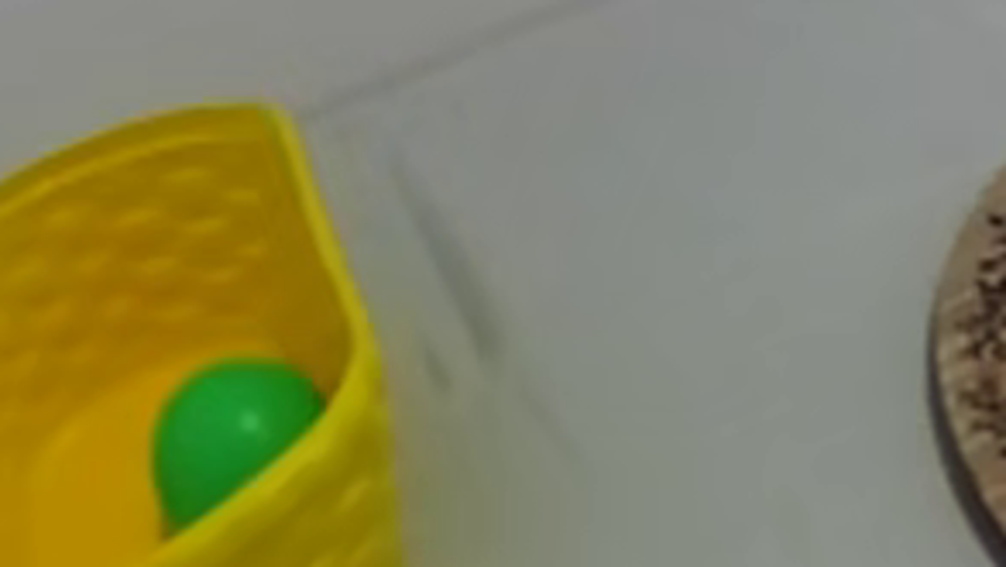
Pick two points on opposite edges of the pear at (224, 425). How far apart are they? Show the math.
True span ≈ 6.2 cm
Opposite edges: (154, 478), (297, 371)
Span in the image = √((297 − 154)² + (478 − 371)²) = 179 px
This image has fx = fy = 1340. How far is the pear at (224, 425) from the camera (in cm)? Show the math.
Depth = focal length × true span ÷ span in the image = 1340 × 6.2 ÷ 179 = 46.4 cm
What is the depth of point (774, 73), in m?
0.590
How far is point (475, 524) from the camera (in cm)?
47.4
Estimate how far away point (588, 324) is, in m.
0.520
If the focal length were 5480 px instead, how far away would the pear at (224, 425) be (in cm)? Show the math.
Depth = focal length × true span ÷ span in the image = 5480 × 6.2 ÷ 179 = 189.8 cm
